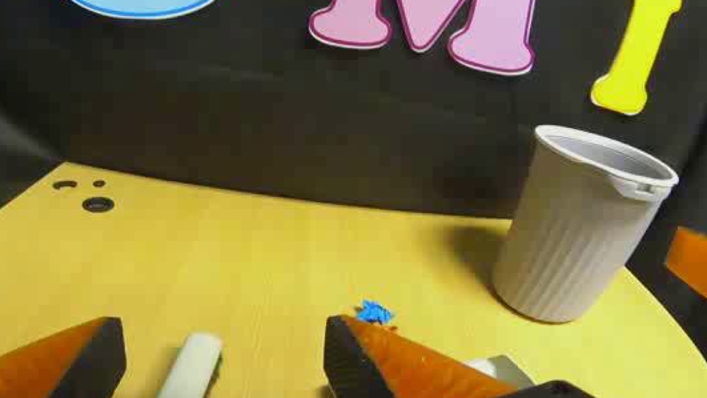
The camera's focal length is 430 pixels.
How far does the surface at (x=353, y=195) lie from the point of view of this shot? -> 76.2 cm
Taking 30 cm as the threshold, is the surface at (x=57, y=221) beyond it from the camera? True or false? -> true
distance camera the surface at (x=301, y=301) -> 53.1 cm
i need the depth for the surface at (x=96, y=65) -> 54.6 cm
Which of the two, the surface at (x=44, y=280) or the surface at (x=392, y=96), is further from the camera? -> the surface at (x=392, y=96)
